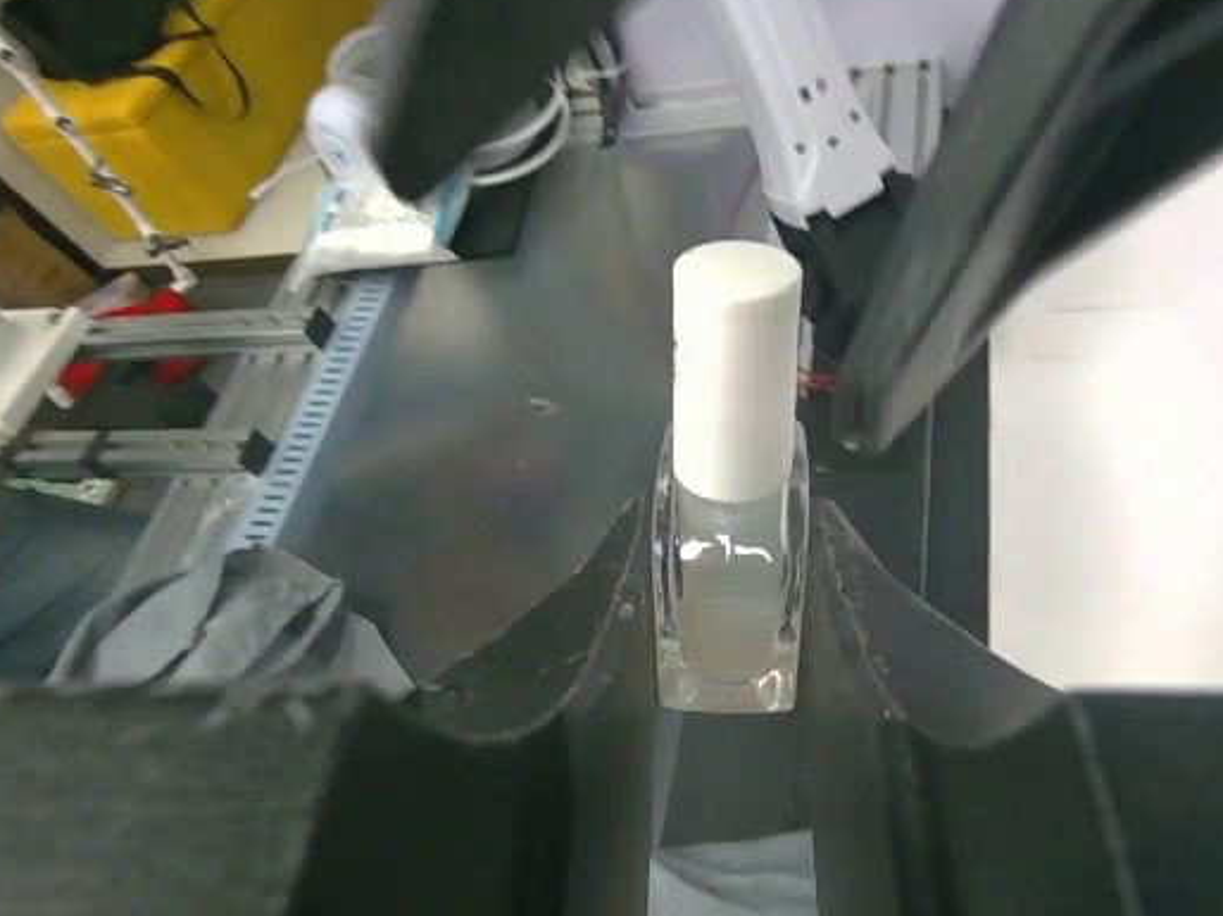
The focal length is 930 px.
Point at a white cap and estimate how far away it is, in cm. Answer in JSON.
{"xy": [736, 293], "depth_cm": 10.4}
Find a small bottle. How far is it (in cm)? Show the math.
Pixel: (731, 484)
Opposite edges: (659, 472), (807, 481)
Apparent size = sqrt((807 - 659)^2 + (481 - 472)^2) = 148 px
Real size: about 2.0 cm
Depth = focal length * real size / apparent size = 930 * 2.0 / 148 = 12.6 cm
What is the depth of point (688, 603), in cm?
12.2
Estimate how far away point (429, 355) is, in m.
0.744
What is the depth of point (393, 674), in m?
0.573
